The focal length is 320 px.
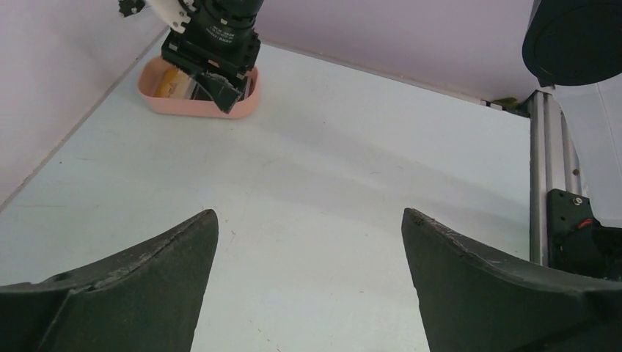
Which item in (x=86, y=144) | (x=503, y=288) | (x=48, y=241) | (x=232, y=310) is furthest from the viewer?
(x=86, y=144)

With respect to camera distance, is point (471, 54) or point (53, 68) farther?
point (471, 54)

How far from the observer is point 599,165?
0.280 m

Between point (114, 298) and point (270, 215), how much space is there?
0.371m

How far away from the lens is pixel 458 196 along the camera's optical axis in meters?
0.471

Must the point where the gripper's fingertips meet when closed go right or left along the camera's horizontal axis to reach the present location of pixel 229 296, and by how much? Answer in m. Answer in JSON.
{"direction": "left", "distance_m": 0.102}

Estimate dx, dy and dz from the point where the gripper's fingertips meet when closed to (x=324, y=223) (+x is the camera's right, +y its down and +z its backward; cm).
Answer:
(1.8, 4.7, -29.0)

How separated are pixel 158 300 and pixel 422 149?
1.572ft

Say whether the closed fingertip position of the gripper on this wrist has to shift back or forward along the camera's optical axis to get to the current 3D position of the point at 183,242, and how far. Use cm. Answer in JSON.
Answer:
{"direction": "back", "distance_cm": 4.1}

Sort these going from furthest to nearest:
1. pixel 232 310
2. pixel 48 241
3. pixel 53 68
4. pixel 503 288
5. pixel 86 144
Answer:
pixel 86 144 → pixel 53 68 → pixel 48 241 → pixel 232 310 → pixel 503 288

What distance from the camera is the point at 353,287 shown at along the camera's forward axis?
400 mm

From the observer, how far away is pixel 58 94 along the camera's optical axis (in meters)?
0.459

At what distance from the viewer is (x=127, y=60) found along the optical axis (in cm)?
56.3

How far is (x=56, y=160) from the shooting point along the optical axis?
464 mm

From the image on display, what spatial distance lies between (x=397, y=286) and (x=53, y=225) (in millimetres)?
464

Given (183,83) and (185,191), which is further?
(183,83)

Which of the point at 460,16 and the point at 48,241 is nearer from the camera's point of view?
the point at 48,241

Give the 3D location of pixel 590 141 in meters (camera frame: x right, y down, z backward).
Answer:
(0.236, -0.030, -0.265)

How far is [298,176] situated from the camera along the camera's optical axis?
474 millimetres

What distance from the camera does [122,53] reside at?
54.8cm

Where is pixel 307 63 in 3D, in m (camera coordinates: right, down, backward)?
(-0.009, -0.213, -0.590)

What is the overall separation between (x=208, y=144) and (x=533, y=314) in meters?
0.484

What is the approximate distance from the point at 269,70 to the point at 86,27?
284 mm

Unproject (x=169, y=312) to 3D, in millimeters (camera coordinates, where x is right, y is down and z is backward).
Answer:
(-45, 42, -98)

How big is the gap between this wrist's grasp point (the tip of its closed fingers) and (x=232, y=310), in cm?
28.8

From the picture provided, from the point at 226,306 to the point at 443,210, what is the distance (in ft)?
1.062

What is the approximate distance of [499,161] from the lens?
1.655 feet
